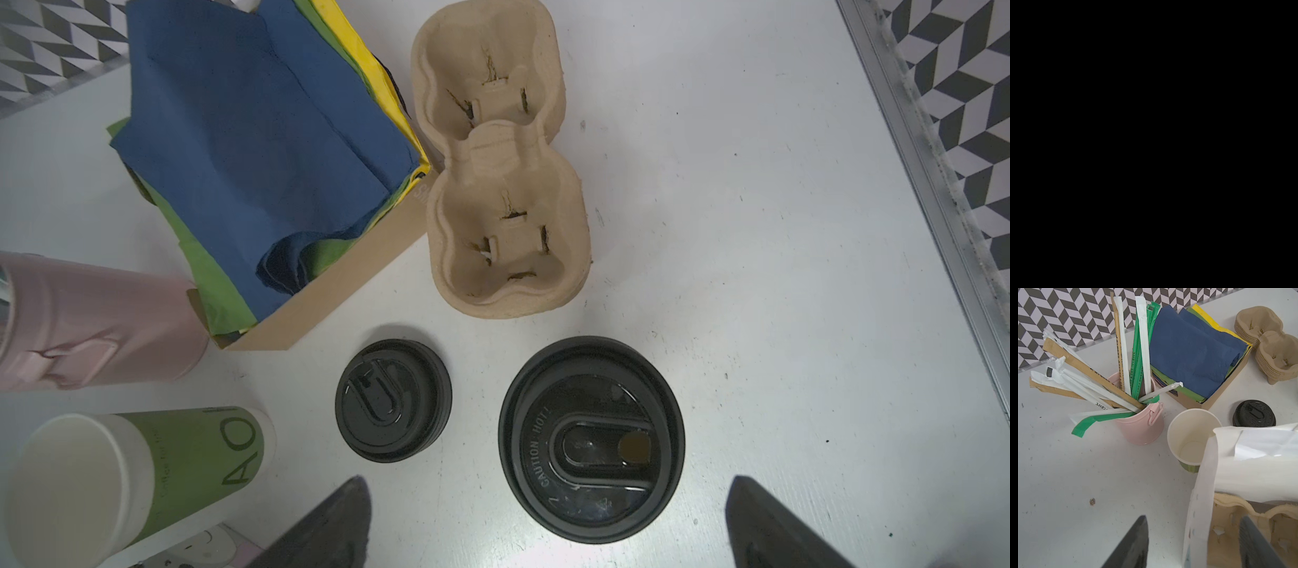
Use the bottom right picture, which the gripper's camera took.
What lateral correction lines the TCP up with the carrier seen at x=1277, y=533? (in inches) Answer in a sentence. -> Seen from the wrist camera, the carrier seen at x=1277, y=533 is offset from the fingertips by 5.6 inches right.
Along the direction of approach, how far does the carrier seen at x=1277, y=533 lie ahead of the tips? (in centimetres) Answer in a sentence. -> Along where the gripper points, the separation between its tips and the carrier seen at x=1277, y=533 is 12.0 centimetres.
